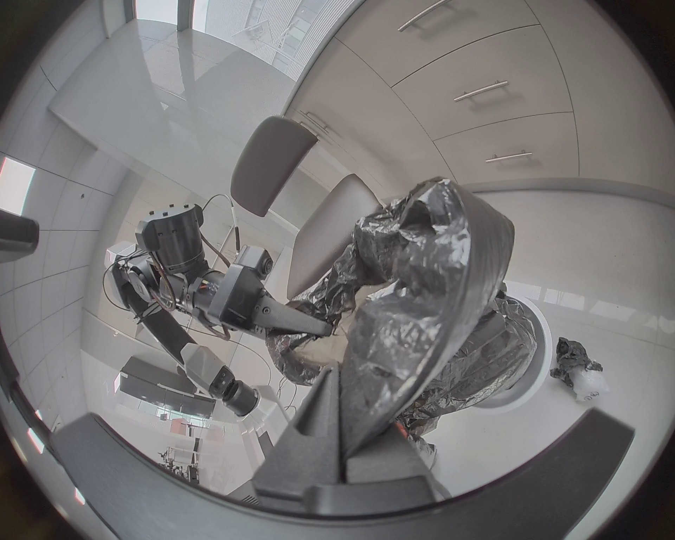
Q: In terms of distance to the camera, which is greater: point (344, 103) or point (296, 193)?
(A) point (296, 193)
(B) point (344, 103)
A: A
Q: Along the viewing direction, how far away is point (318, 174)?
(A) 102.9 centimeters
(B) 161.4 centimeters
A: A
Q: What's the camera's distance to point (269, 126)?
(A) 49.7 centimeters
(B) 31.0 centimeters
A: A
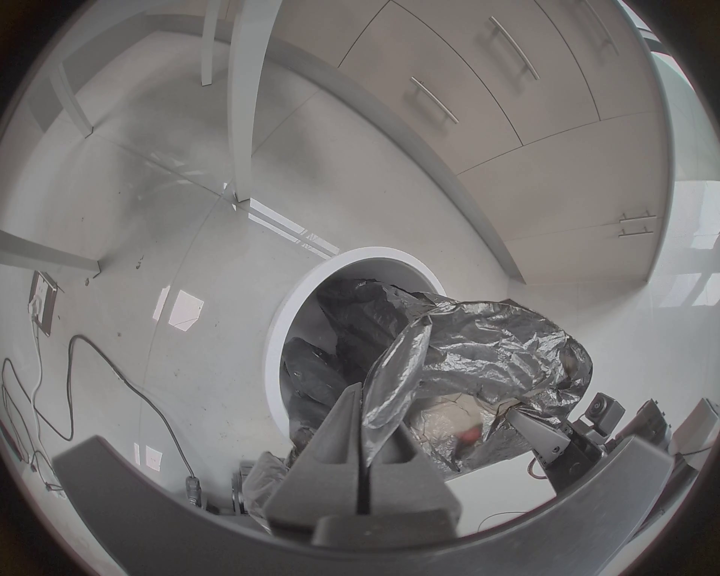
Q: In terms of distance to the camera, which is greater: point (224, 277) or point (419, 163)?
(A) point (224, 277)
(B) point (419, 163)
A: B
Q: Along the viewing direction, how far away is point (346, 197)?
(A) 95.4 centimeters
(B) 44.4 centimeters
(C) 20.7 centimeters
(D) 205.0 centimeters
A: B
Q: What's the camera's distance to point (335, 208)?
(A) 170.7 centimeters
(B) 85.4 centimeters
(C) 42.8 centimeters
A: C
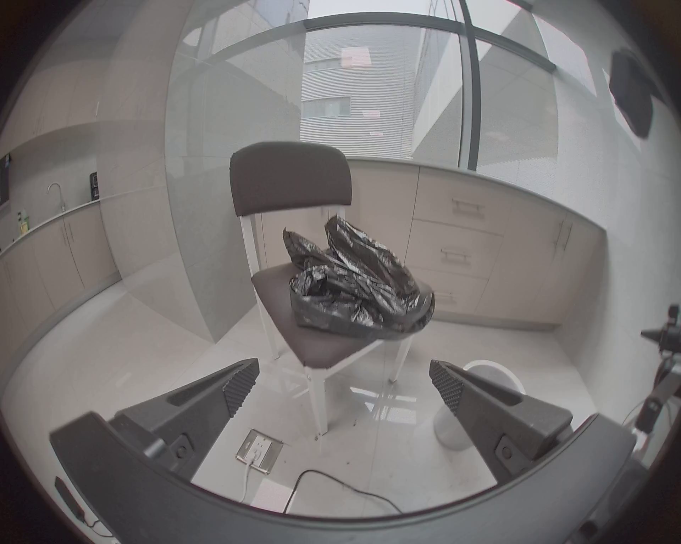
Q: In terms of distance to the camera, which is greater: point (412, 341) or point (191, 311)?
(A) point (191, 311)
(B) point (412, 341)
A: B
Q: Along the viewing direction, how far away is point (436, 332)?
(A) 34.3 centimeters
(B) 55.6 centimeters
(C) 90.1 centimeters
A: C
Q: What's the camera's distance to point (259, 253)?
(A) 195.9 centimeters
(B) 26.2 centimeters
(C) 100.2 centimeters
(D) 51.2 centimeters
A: C
